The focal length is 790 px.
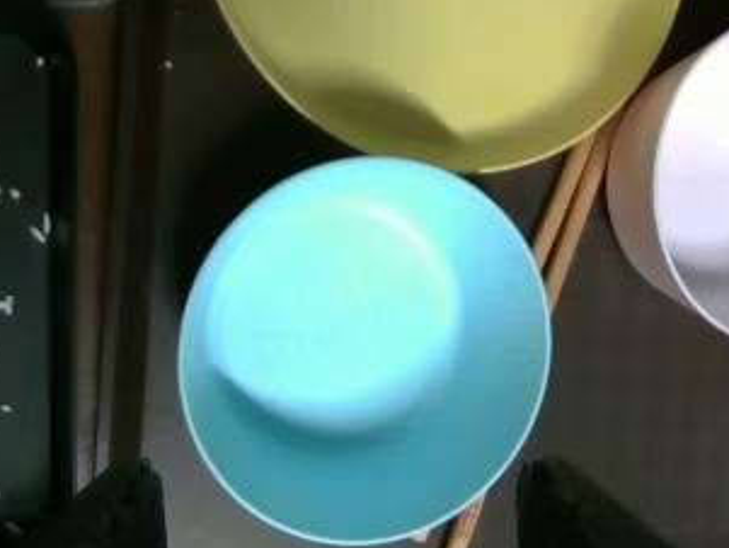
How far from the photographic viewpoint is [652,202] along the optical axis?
0.881 feet

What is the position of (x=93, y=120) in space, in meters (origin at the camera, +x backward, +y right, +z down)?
(-0.254, -0.090, -0.051)

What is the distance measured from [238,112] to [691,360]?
0.700 feet

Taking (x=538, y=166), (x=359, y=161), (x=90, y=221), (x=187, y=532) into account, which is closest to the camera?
(x=359, y=161)

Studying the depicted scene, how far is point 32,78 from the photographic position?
9.69 inches

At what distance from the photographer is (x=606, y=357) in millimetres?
324

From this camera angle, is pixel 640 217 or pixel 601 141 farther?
pixel 601 141

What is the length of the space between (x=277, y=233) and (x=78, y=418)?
0.294 feet

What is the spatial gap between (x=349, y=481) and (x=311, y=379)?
0.123ft

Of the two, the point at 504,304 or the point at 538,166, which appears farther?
the point at 538,166

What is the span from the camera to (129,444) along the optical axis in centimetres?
27.0

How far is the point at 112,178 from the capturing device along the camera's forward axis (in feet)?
0.845

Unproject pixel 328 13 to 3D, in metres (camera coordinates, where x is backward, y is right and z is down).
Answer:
(-0.272, -0.013, -0.092)

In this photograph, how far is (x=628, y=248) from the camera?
0.309 metres

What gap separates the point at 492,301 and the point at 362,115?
8.0cm

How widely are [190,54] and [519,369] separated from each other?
154 millimetres

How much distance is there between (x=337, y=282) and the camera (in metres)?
0.283

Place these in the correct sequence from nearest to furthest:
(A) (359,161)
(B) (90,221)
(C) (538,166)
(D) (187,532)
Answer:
(A) (359,161) → (B) (90,221) → (D) (187,532) → (C) (538,166)

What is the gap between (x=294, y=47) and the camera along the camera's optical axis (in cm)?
26.9

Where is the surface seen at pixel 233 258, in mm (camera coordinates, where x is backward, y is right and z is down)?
(-267, -45, -6)

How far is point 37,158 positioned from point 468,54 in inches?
6.18

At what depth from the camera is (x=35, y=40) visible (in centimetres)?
24.4

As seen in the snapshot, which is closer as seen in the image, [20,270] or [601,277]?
[20,270]
